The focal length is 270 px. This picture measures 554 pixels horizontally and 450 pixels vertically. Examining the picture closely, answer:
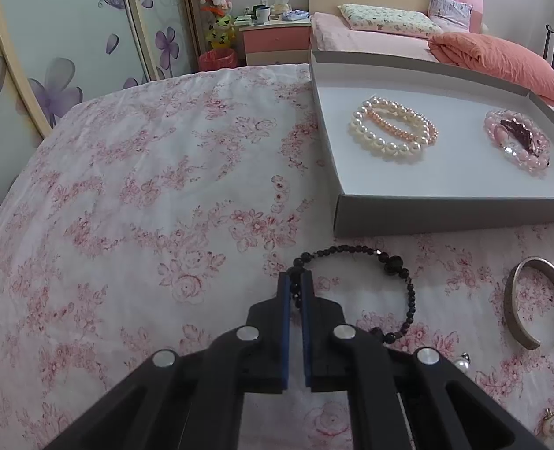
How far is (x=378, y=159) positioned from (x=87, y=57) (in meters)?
1.091

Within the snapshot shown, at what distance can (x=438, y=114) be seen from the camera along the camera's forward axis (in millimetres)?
216

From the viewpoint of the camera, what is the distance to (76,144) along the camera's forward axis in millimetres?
239

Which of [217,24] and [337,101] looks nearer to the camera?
[337,101]

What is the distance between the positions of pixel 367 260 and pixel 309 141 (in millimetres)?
104

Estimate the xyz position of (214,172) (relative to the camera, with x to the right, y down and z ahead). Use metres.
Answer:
(-0.044, -0.037, 0.185)

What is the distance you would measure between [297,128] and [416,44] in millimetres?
1523

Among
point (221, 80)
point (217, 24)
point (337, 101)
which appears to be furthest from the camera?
point (217, 24)

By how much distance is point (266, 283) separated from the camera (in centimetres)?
13.6

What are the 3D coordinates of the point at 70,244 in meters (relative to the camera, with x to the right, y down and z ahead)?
(-0.155, 0.016, 0.158)

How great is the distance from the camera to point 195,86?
0.906 ft

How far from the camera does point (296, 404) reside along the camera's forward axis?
0.329 ft

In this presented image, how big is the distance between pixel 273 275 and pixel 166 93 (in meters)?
0.263

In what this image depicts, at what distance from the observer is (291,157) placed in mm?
188

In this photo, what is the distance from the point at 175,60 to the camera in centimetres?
141.1

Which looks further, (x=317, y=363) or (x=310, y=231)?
(x=310, y=231)

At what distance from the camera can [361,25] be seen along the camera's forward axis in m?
1.229
